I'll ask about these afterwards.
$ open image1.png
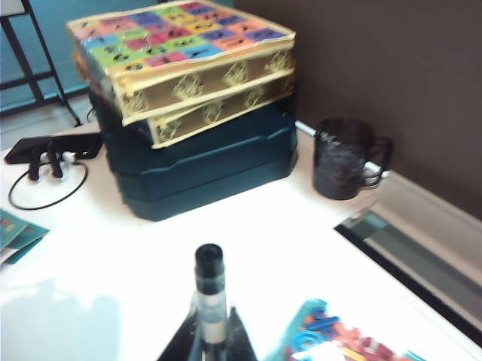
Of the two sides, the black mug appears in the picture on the right.
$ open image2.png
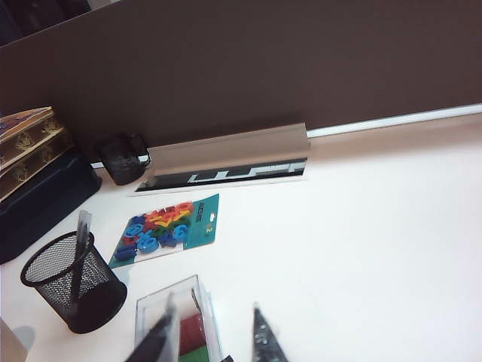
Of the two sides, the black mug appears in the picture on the left.
